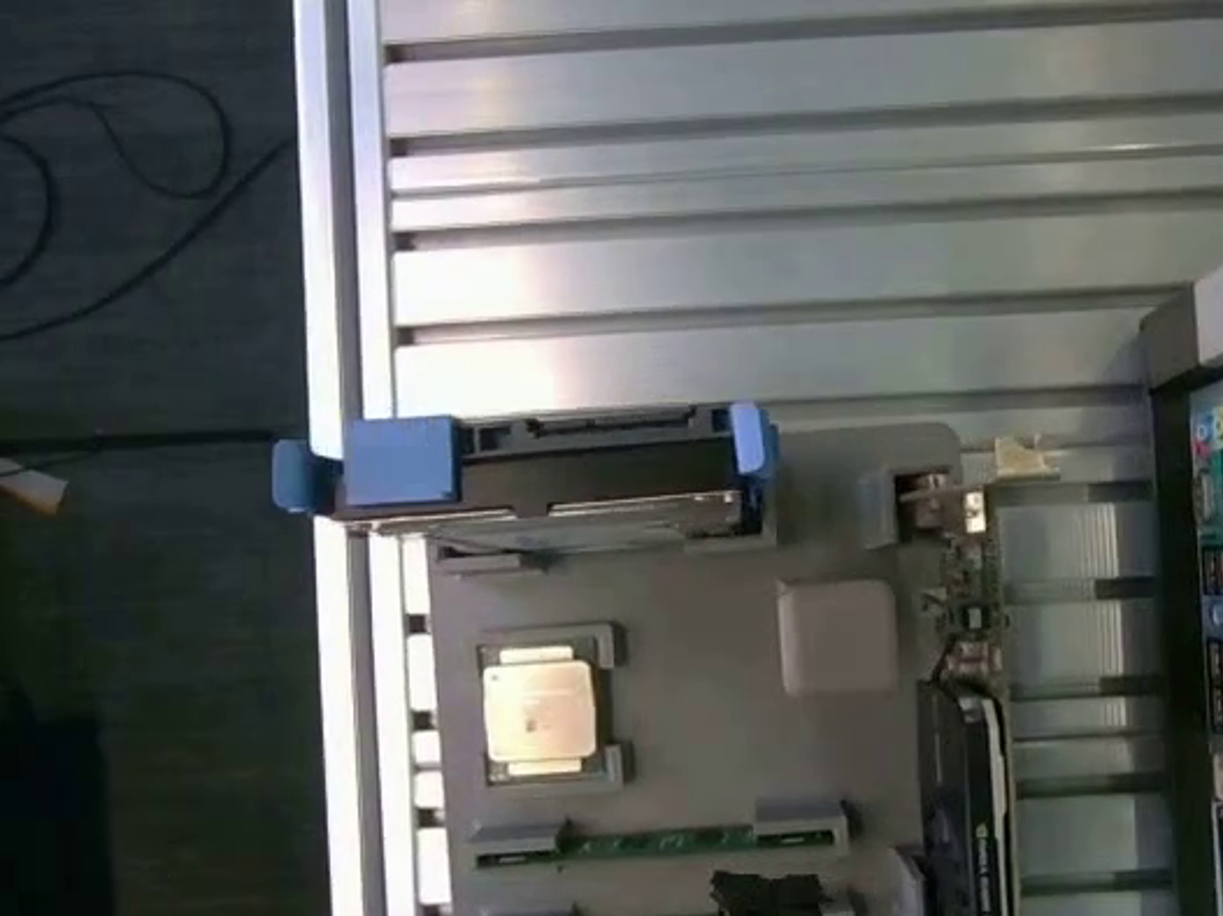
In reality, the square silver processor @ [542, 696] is 0.044 meters wide.
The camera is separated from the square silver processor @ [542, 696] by 0.355 meters.
